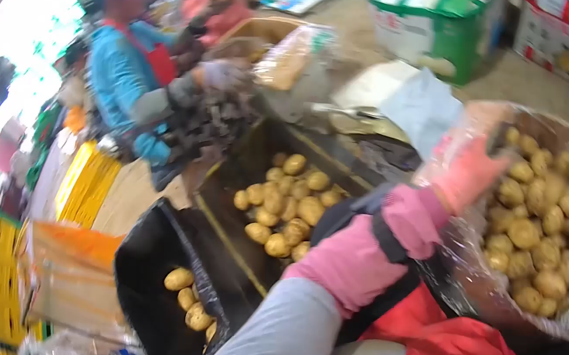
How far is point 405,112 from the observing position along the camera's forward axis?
745 mm

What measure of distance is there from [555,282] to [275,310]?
53.0cm

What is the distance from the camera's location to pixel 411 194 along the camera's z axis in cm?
28.8

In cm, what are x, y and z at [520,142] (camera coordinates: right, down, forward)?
(55.0, -8.3, 44.6)

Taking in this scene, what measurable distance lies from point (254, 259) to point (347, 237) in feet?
2.583

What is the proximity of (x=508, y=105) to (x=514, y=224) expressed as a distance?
0.867ft

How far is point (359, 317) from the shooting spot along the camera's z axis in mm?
380

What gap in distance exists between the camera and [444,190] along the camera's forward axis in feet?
0.875

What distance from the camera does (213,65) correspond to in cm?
63.6

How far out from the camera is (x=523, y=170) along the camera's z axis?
1.285 ft

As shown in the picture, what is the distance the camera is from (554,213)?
13.41 inches

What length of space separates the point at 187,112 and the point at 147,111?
0.684 ft

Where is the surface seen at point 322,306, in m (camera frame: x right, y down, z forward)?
(0.039, 0.145, 0.274)

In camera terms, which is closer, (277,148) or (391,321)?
(391,321)

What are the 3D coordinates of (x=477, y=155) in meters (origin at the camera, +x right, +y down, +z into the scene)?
(0.228, -0.025, 0.257)

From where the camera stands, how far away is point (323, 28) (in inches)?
33.41

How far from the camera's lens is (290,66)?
2.449ft

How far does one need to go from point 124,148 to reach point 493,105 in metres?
1.173

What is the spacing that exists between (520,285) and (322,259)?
451 mm
